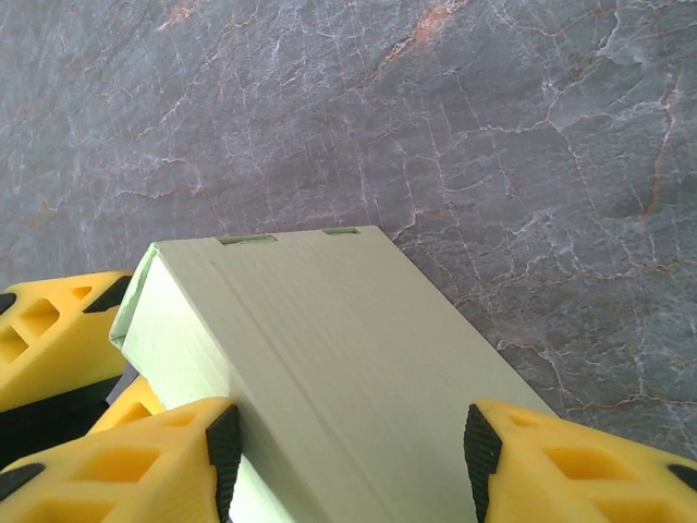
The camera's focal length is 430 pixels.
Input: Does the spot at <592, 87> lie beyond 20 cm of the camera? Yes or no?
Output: No
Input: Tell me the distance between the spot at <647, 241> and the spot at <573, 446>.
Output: 8.7 cm
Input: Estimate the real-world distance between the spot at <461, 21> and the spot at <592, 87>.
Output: 5.3 cm
